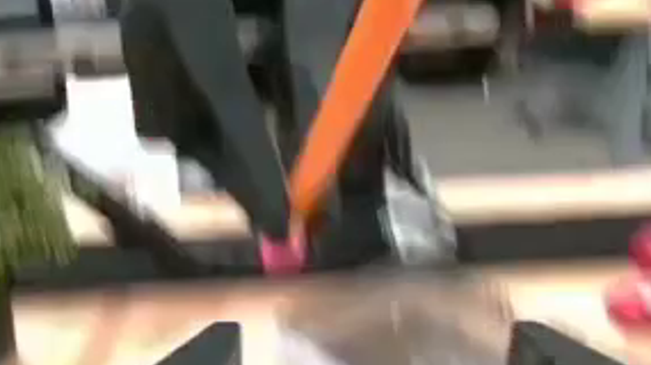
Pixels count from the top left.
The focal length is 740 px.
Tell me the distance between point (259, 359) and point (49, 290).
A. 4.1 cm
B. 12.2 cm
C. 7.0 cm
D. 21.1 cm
D
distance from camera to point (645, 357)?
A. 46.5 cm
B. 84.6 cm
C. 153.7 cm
A
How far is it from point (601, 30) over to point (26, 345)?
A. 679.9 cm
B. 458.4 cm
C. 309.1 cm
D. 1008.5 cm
C
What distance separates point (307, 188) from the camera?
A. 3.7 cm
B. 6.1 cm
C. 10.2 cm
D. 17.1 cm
D
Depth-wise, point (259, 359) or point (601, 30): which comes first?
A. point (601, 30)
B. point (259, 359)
B
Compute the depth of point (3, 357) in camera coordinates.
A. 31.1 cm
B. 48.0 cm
B
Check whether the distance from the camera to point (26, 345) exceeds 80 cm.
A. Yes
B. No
B
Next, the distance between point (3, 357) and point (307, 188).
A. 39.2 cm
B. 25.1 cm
A
